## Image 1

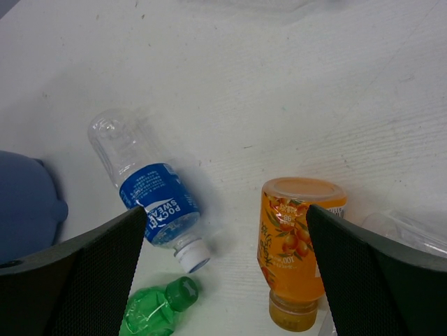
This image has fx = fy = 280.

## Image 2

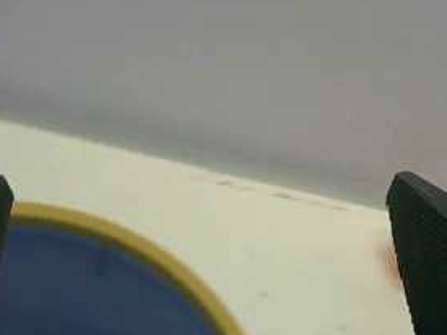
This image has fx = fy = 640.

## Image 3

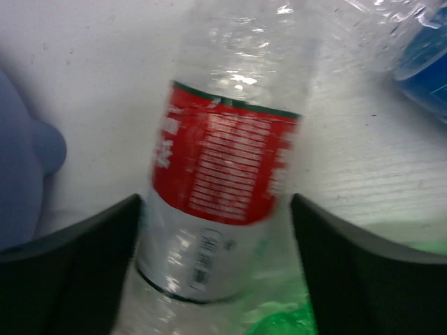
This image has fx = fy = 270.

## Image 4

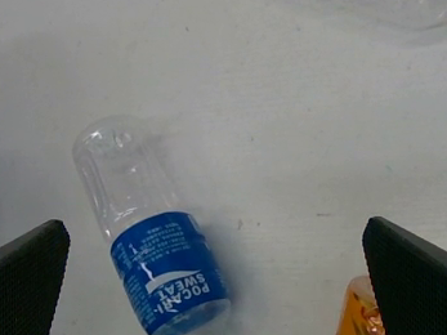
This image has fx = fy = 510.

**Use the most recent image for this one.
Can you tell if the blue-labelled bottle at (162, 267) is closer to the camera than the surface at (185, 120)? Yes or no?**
Yes.

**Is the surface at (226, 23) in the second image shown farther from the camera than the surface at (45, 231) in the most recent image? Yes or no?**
Yes.

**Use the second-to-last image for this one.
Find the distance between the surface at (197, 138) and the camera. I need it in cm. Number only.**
10.4

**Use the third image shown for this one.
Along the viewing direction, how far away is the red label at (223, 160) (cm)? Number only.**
10.4

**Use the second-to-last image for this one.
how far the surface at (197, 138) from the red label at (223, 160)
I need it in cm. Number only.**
1.3

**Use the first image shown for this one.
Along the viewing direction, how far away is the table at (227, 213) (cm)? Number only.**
29.6

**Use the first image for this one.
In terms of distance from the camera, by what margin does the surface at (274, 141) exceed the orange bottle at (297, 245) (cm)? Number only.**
8.5

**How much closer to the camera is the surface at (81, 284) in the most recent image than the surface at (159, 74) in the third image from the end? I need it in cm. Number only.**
29.5

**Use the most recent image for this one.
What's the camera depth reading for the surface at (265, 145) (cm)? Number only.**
37.8

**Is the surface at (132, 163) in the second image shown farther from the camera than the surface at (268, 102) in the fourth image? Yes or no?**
Yes.

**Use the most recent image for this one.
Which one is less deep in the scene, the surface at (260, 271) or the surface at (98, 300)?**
surface at (260, 271)

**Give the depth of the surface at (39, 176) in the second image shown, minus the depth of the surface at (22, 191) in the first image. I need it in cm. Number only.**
31.7

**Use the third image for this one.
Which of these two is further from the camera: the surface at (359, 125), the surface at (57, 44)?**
surface at (57, 44)

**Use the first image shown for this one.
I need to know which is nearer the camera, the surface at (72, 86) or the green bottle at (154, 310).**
green bottle at (154, 310)

